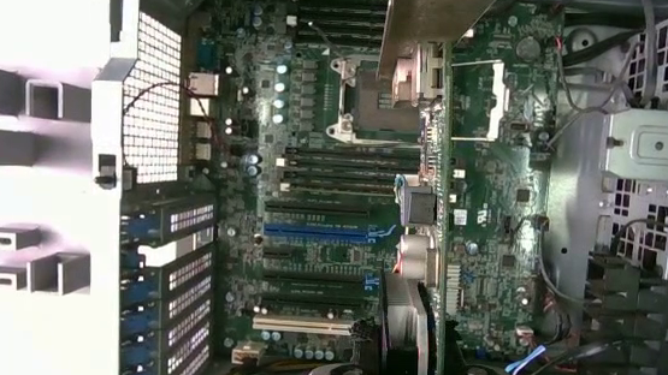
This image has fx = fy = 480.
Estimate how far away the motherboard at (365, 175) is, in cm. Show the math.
True span ≈ 29.5 cm
Edges: (206, 173), (546, 178)
Span in pixels = √((546 - 206)² + (178 - 173)²) = 340 px
Distance from the camera = focal length · true span / span in pixels = 480 · 29.5 / 340 = 41.6 cm
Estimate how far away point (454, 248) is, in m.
0.414
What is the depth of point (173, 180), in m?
0.366
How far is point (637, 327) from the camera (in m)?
0.344
